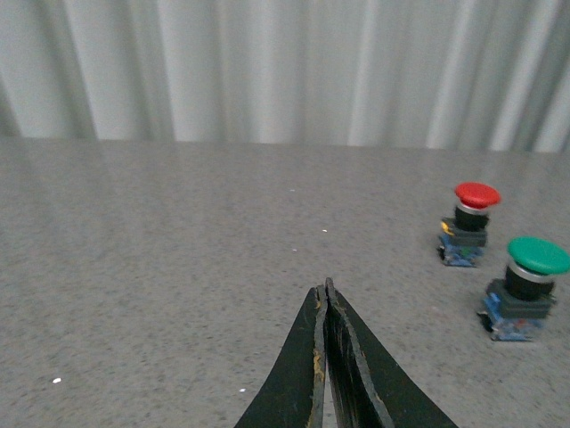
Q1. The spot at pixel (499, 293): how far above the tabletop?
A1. 3.4cm

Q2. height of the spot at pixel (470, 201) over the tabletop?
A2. 7.1cm

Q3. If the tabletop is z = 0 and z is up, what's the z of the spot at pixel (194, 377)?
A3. 0.0cm

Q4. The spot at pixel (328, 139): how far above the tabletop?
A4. 1.6cm

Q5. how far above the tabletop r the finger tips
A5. 14.0cm

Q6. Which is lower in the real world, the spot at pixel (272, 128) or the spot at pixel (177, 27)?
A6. the spot at pixel (272, 128)

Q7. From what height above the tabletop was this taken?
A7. 20.9cm

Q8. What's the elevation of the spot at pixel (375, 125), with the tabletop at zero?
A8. 4.3cm

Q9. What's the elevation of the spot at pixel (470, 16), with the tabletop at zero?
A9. 21.4cm

